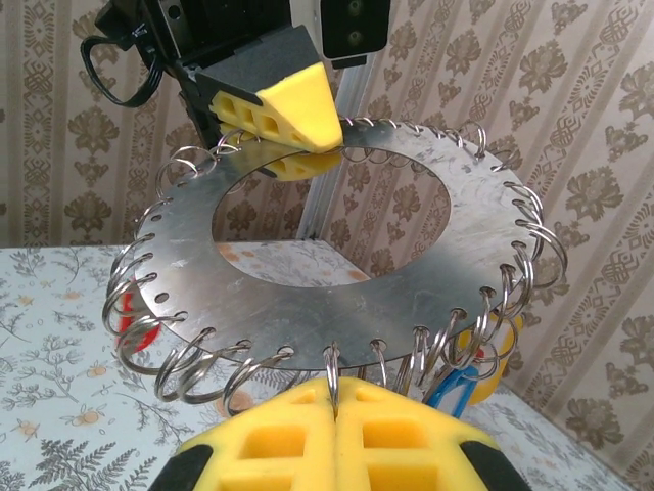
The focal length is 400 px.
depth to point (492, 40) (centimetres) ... 63.4
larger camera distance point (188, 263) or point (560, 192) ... point (560, 192)
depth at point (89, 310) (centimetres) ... 47.5
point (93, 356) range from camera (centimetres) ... 41.5
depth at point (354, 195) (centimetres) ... 87.5
